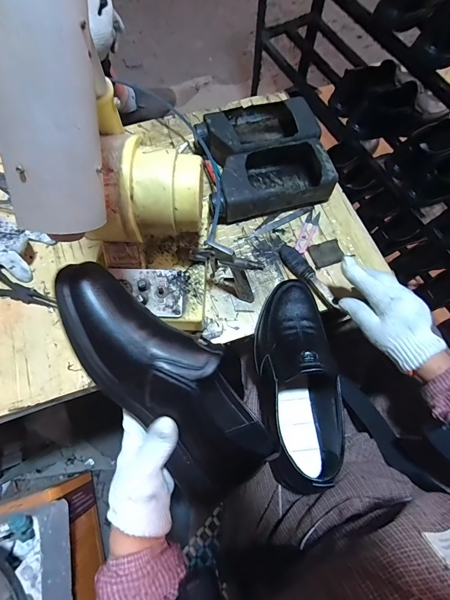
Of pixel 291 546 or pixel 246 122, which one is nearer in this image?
pixel 291 546

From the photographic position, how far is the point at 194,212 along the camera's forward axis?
36.1cm

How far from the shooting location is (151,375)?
0.286 metres

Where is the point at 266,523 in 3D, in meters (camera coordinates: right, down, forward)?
(0.052, 0.282, 0.388)

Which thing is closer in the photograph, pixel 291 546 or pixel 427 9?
pixel 291 546

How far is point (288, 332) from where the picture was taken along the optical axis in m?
0.426

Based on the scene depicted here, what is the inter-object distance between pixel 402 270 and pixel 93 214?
3.102 feet

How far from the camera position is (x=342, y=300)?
43.8 cm

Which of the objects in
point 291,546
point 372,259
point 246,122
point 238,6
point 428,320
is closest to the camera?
point 291,546

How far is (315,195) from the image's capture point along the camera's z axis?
55.6cm

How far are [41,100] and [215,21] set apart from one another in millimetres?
1961

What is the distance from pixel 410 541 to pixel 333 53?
1286mm

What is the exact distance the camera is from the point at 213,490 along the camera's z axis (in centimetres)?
31.0

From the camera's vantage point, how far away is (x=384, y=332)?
386 mm

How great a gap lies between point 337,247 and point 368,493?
1.208 feet

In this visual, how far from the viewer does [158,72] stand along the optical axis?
1.499 m

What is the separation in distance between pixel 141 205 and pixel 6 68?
0.179m

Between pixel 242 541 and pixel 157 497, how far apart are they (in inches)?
6.55

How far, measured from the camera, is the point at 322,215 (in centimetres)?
57.6

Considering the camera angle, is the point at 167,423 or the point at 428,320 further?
the point at 428,320

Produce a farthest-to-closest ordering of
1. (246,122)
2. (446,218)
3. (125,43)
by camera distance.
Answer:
1. (125,43)
2. (446,218)
3. (246,122)

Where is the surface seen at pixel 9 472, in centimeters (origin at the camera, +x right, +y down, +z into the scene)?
(-58.5, 46.7, 83.6)

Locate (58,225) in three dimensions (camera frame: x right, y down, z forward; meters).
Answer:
(-0.122, -0.054, 0.225)
